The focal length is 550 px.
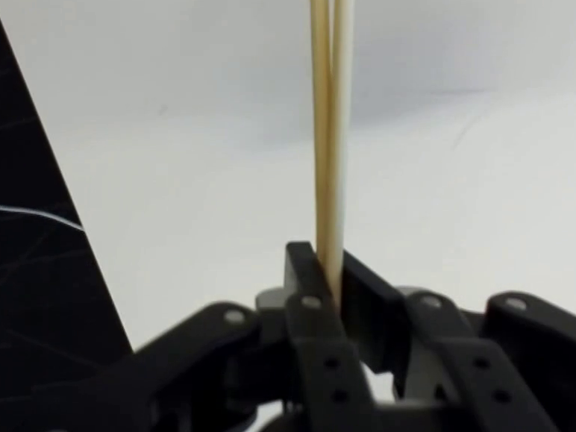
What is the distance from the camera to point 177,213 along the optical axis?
0.26 metres

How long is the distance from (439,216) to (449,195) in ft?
0.03

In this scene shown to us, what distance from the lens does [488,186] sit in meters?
0.24

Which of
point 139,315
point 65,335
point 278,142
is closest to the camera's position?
point 278,142

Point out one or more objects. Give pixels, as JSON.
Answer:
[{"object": "sticks", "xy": [328, 98]}]

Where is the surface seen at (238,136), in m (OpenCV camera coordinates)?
(-0.023, -0.036, 0.247)

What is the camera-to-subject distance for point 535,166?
238 millimetres

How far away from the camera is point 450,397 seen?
94 millimetres

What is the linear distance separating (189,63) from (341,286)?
138 mm

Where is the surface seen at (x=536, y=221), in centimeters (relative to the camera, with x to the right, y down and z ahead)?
(10.3, 0.2, 24.5)

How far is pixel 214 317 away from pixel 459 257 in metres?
0.16

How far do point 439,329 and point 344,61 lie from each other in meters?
0.07

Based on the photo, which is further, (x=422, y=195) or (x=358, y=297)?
(x=422, y=195)

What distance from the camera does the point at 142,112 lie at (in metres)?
0.25

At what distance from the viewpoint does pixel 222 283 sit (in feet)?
0.89

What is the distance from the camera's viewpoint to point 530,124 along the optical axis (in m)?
0.23

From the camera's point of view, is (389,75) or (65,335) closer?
(389,75)

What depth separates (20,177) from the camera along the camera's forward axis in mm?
1074
